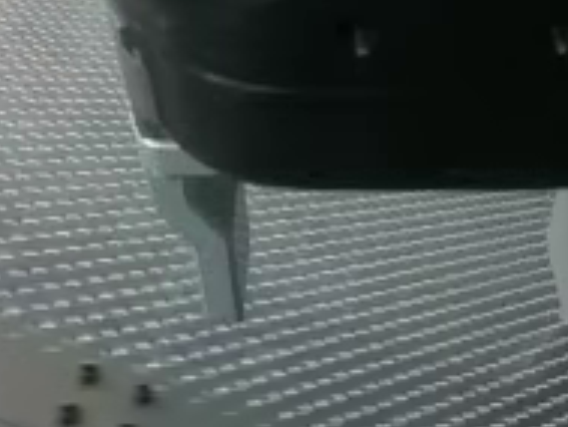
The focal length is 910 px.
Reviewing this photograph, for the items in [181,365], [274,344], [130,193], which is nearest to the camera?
[181,365]

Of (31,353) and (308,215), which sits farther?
(308,215)

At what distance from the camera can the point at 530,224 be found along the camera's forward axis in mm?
828

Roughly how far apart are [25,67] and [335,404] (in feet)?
1.172

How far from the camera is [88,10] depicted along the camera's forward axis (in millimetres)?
820

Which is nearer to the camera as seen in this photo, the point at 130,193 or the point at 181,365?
the point at 181,365

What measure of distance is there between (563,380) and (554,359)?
0.070 feet

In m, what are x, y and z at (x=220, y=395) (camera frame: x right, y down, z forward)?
(-0.035, 0.100, 0.501)

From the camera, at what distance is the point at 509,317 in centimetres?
68.5

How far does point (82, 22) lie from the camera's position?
79.9 cm

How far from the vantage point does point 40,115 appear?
65.7cm

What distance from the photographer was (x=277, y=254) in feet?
2.075

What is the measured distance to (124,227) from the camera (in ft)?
1.941

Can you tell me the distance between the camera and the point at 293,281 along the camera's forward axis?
0.614 m

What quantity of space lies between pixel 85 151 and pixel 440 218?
0.302m

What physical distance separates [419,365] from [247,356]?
125mm

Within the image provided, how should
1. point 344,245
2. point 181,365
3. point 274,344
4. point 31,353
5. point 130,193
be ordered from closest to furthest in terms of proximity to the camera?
point 31,353, point 181,365, point 274,344, point 130,193, point 344,245

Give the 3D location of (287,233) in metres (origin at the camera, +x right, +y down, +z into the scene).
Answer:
(0.002, 0.014, 0.658)

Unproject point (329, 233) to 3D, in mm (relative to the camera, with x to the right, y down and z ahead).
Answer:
(34, 15, 680)

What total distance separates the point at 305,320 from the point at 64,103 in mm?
248

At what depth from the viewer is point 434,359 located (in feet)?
1.979

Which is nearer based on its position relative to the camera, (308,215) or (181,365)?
(181,365)

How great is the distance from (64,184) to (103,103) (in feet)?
0.394
